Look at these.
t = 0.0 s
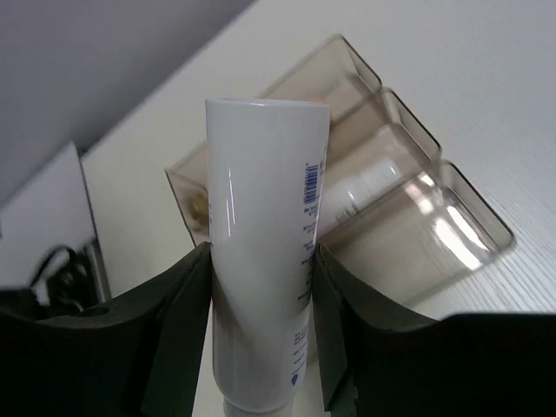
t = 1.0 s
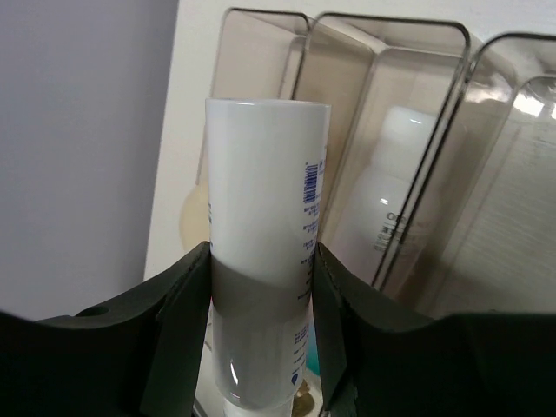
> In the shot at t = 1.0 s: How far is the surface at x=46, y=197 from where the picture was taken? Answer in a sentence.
It's roughly 41.8 cm from the lens.
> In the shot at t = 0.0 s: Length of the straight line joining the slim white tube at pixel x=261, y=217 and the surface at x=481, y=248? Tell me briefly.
~24.3 cm
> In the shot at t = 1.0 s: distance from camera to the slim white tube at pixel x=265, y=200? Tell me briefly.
Depth: 10.5 cm.
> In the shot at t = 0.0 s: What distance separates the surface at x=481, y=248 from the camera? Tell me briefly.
Estimated at 27.8 cm.
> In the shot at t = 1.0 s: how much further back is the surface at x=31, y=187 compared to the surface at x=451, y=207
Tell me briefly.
Around 22.3 cm, I think.
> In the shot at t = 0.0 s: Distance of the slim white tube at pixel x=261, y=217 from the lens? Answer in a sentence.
The slim white tube at pixel x=261, y=217 sits about 11.0 cm away.
